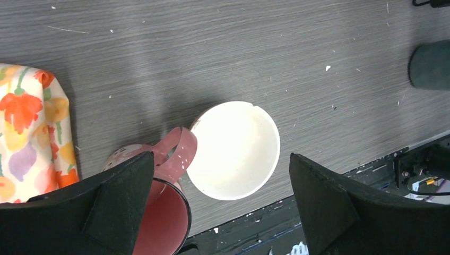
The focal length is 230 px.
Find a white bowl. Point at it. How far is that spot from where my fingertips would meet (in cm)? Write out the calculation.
Where the fingertips would meet: at (221, 156), depth ≈ 14.9 cm
White bowl: at (235, 130), depth ≈ 30.6 cm
Ahead = object depth - fingertip depth = 30.6 - 14.9 = 15.7 cm
Right of the fingertips ≈ 1.6 cm
Down from the fingertips ≈ -1.6 cm
Straight-line distance = sqrt(ahead^2 + right^2 + down^2) = sqrt(15.7^2 + 1.6^2 + (-1.6)^2) = 15.9 cm
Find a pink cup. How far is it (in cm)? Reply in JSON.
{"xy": [164, 228], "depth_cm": 22.0}
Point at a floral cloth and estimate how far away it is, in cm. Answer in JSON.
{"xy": [38, 166], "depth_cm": 21.6}
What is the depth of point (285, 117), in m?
0.347
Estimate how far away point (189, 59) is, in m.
0.285
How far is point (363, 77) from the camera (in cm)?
38.5
